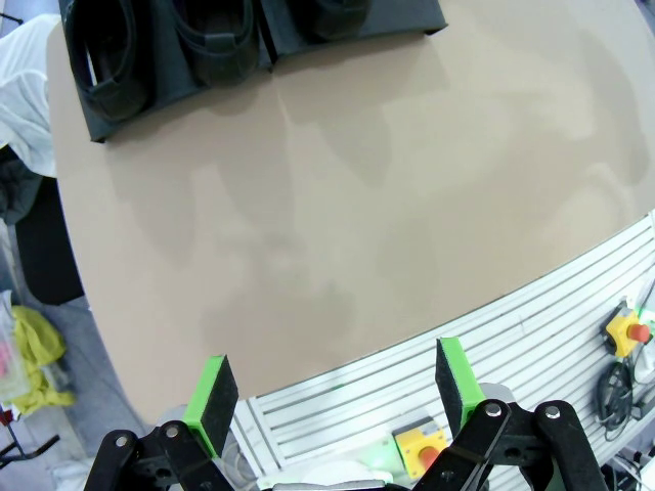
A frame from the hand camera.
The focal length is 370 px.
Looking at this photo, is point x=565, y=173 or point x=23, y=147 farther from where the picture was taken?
point x=23, y=147

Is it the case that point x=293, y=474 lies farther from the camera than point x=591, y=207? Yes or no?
yes

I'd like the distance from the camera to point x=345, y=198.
roughly 42.4 centimetres

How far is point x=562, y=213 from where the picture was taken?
roughly 46.5 centimetres

